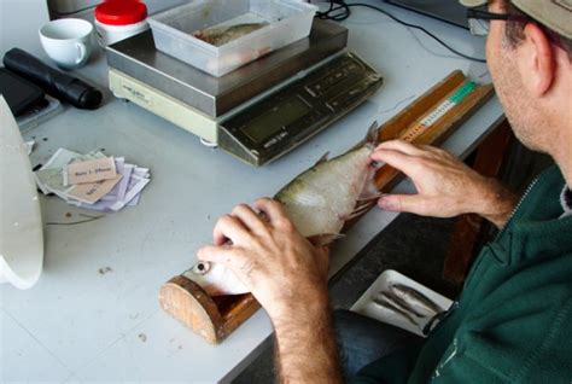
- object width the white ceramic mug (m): 0.1
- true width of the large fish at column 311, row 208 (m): 0.1
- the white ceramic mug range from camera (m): 1.5
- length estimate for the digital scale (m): 0.4
